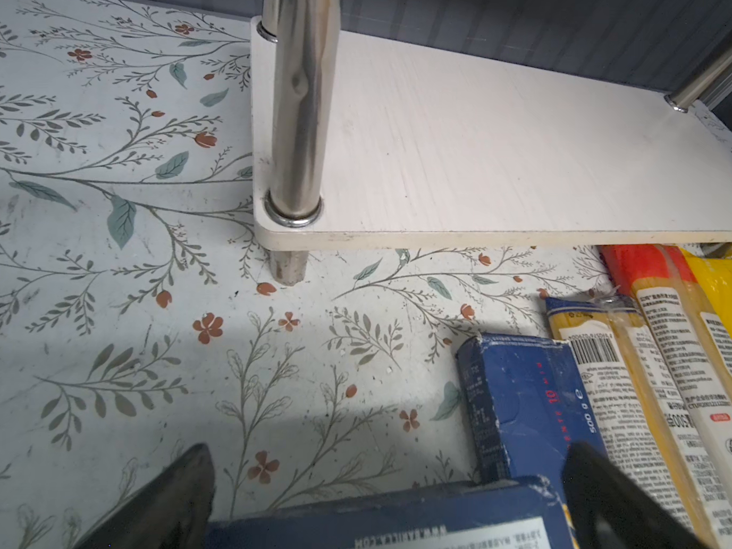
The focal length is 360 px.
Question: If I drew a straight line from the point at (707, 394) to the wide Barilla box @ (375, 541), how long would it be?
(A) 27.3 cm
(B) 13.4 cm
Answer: A

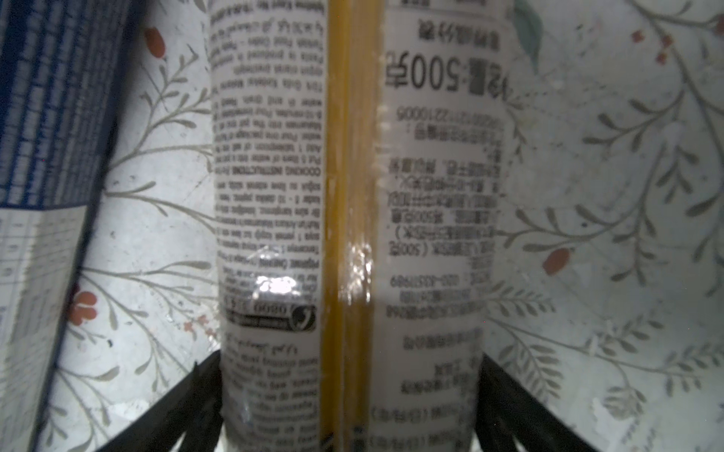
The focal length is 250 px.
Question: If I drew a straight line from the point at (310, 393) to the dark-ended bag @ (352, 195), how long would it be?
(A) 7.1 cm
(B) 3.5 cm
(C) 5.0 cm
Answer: C

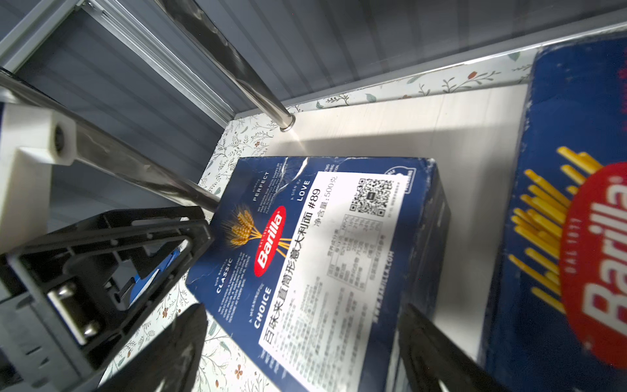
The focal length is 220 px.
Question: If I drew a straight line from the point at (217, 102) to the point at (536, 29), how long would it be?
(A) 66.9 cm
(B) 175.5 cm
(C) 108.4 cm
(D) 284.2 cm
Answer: A

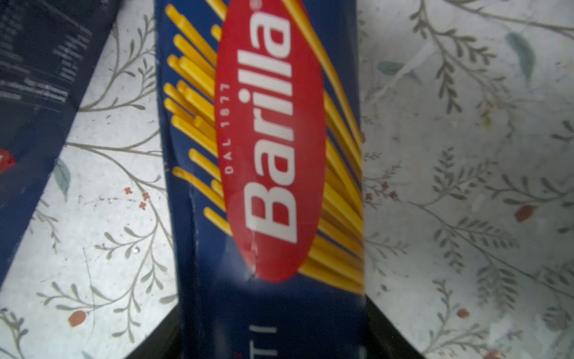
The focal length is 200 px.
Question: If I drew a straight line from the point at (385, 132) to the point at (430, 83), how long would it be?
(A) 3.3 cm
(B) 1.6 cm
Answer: A

